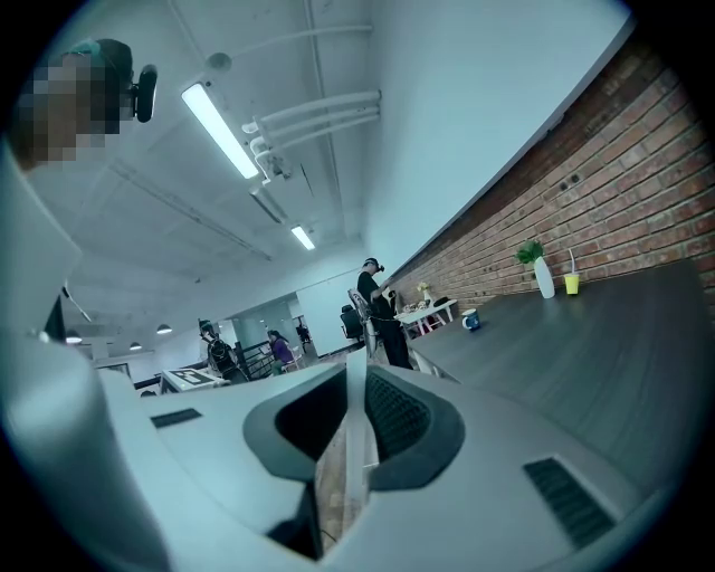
The camera is separated from point column 291, row 223 by 307 cm.
The actual distance between point column 291, row 223 and point column 336, row 292 is close to 249 cm.
Between point column 336, row 292 and point column 447, row 254, the one more in the foreground is point column 447, row 254.
The estimated distance from point column 394, row 306 to point column 287, row 202 is 323 cm.
The 3D distance between point column 447, row 254 and point column 267, row 146 comes to 213 cm.
Weighing point column 267, row 146 against point column 287, row 202 for camera distance, the nearer is point column 267, row 146.
The range from the camera to point column 394, row 306 is 411 cm.
